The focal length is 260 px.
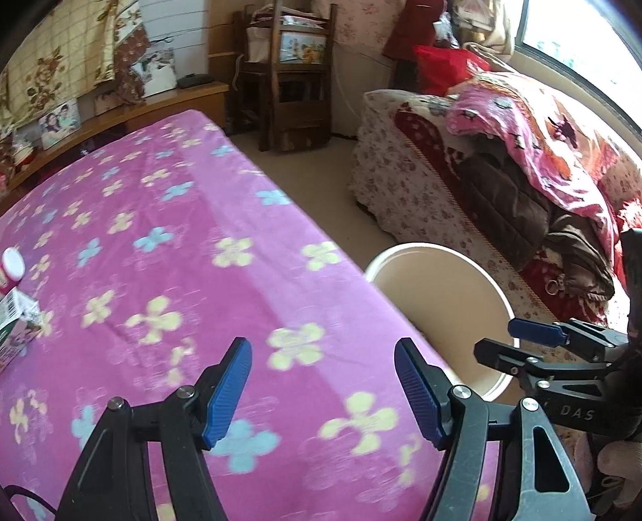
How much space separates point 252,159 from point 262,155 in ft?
0.223

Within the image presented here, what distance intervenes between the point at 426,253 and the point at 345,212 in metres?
0.641

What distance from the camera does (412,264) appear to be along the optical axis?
400 mm

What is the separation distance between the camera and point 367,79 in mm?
1217

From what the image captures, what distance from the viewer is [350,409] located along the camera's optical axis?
0.479 feet

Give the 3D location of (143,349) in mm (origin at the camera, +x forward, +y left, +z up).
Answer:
(151, 135, -65)

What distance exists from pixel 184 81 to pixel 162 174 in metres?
1.258

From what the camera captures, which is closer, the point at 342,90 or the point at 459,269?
the point at 459,269

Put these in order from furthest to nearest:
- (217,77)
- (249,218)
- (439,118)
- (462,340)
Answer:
(217,77) > (439,118) > (462,340) > (249,218)

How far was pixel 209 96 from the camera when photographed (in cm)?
100.6

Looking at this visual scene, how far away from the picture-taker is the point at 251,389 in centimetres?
14.8

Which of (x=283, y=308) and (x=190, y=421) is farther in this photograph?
(x=283, y=308)

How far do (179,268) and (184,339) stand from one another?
0.071 metres

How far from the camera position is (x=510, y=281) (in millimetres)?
509

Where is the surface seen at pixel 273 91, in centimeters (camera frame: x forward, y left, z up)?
(102.7, 23.0, 82.6)

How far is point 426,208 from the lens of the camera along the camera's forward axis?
2.294 feet

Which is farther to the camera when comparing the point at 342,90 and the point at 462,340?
the point at 342,90

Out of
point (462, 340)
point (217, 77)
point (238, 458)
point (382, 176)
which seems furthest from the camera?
point (217, 77)

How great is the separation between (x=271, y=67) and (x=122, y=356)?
1.292 m

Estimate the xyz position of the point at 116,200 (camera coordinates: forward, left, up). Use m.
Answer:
(0.266, 0.285, 0.090)

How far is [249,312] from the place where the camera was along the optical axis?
0.187m

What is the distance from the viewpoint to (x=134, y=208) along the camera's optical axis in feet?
0.837

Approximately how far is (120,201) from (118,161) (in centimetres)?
17.9
